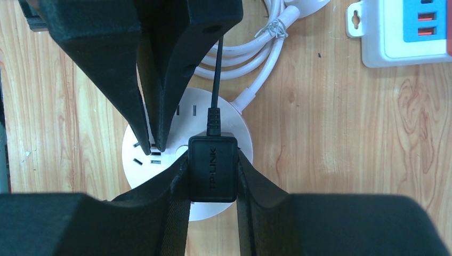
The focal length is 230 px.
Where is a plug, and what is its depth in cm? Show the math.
Pixel: (212, 149)
Edge pixels: (213, 136), (213, 201)
Apparent size = 201 - 136 = 65 px
Actual size ~ 3.4 cm
Distance from the camera = focal length * actual size / apparent size = 230 * 3.4 / 65 = 12.0 cm
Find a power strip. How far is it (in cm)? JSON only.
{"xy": [401, 29], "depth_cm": 16.2}
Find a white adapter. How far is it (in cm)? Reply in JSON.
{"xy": [143, 166], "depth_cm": 17.1}
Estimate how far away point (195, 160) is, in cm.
11.8
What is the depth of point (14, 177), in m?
0.213
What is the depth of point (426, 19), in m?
0.163
